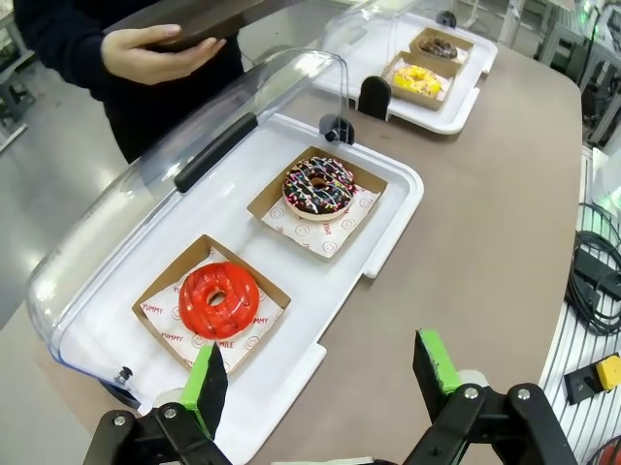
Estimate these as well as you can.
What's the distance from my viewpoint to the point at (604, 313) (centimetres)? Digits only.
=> 51.2
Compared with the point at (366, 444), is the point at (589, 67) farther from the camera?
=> Yes
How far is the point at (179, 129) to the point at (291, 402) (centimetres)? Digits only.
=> 29.4
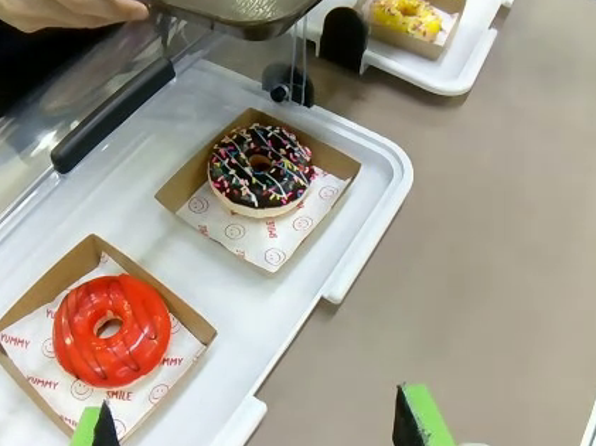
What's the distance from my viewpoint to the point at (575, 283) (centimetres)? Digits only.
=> 45.9
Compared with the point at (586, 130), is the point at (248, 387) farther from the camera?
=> No
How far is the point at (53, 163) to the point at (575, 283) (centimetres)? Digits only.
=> 46.6
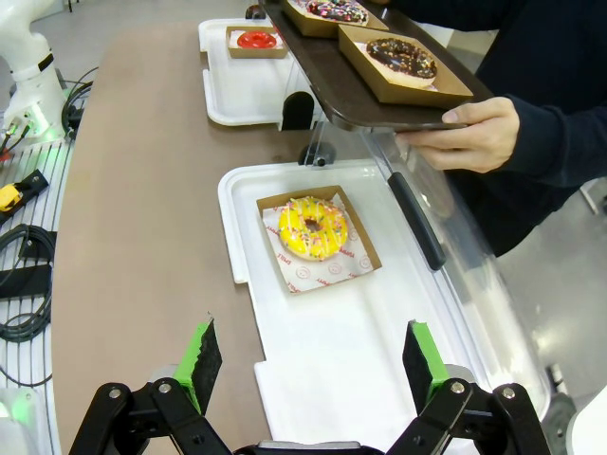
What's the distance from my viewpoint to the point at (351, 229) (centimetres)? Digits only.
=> 47.4
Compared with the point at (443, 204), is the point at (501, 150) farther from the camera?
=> No
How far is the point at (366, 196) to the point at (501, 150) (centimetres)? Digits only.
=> 24.5
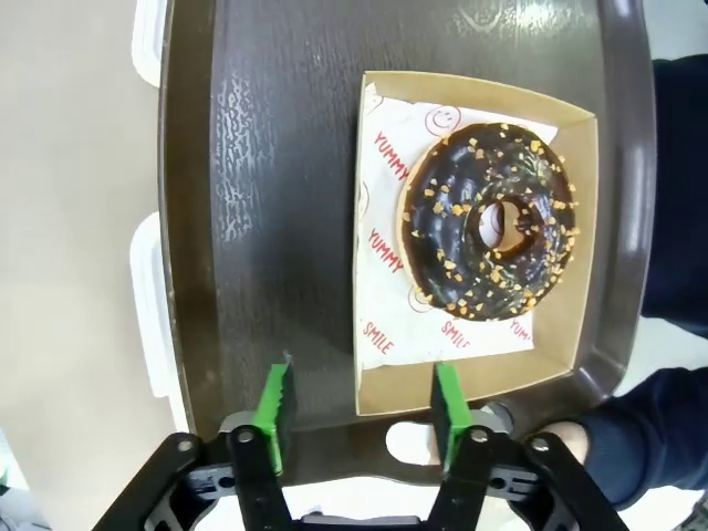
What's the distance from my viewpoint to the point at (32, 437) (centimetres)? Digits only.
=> 35.0
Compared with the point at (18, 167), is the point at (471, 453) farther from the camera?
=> No
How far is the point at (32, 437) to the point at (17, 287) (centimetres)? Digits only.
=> 19.7
